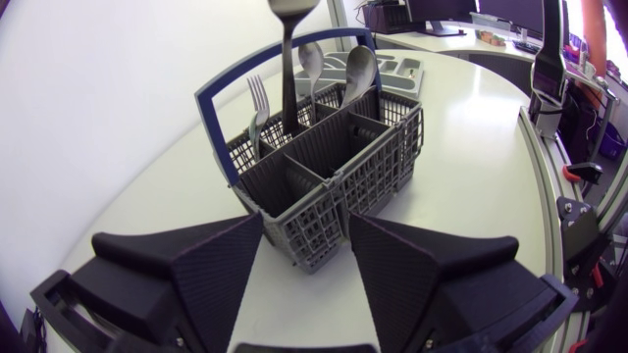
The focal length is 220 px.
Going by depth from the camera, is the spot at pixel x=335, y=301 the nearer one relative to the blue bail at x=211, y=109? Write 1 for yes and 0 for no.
0

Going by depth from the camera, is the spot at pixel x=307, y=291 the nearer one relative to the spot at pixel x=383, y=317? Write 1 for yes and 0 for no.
0

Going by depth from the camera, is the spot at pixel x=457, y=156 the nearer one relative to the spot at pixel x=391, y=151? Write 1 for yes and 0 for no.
0

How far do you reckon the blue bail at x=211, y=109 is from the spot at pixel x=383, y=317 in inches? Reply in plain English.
As the crow flies, the blue bail at x=211, y=109 to the spot at pixel x=383, y=317 is 6.6 in.

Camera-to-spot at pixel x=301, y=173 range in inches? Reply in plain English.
The spot at pixel x=301, y=173 lies at roughly 8.5 in from the camera.

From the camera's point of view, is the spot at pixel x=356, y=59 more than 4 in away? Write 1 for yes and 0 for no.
1

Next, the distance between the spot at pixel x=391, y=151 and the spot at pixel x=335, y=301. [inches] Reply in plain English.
Measured point to point, the spot at pixel x=391, y=151 and the spot at pixel x=335, y=301 are 6.7 in apart.

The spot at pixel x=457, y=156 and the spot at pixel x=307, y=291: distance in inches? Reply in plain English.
Measured in 3D, the distance from the spot at pixel x=457, y=156 to the spot at pixel x=307, y=291 is 12.1 in.

